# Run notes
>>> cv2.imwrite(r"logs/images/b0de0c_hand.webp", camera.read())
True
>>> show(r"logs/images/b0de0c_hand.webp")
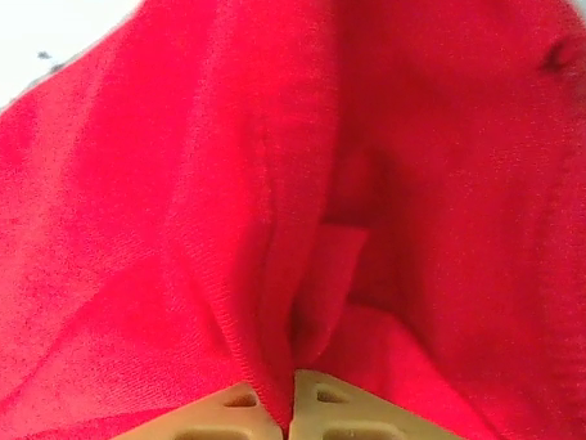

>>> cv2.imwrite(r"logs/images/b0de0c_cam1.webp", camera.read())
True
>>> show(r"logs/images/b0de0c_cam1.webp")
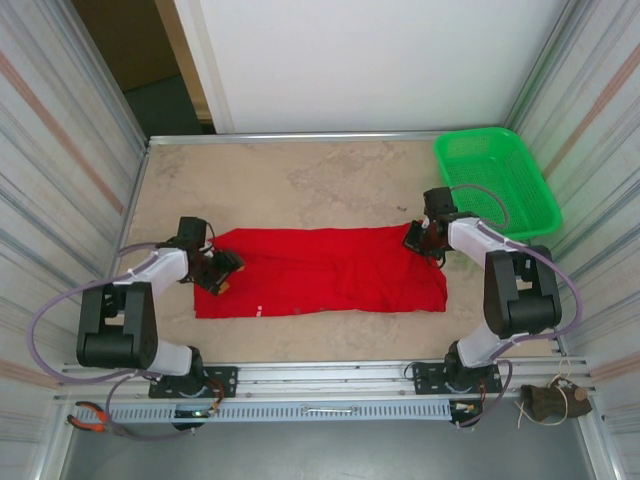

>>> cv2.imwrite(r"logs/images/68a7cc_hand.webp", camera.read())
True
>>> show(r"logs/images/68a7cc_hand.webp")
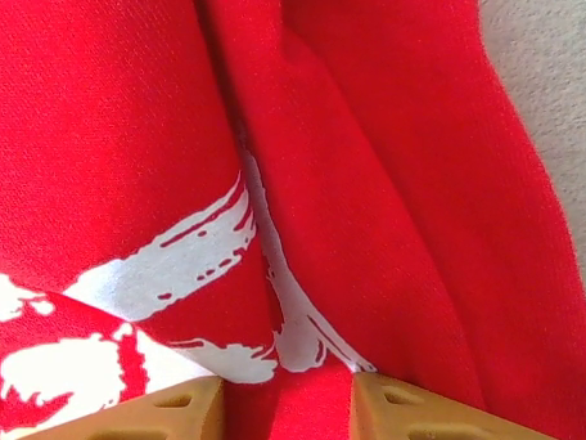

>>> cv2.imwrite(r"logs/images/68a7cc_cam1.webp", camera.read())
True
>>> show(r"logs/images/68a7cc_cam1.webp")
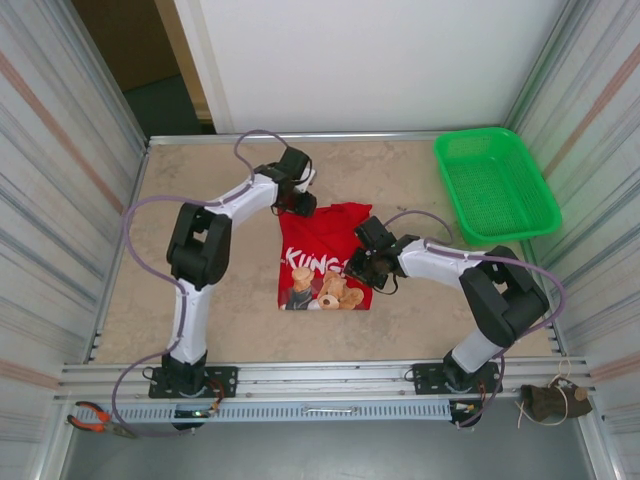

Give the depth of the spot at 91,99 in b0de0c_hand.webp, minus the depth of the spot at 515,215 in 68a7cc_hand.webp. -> 39 mm
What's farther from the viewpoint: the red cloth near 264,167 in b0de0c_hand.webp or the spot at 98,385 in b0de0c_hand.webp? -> the spot at 98,385 in b0de0c_hand.webp
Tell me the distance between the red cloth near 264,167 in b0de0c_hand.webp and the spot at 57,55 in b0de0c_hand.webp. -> 74 mm
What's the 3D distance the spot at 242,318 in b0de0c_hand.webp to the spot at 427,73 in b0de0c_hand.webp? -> 55 mm
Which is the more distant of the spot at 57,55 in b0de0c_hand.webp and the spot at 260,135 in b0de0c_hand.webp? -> the spot at 57,55 in b0de0c_hand.webp
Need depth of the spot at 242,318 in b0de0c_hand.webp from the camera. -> 82 mm
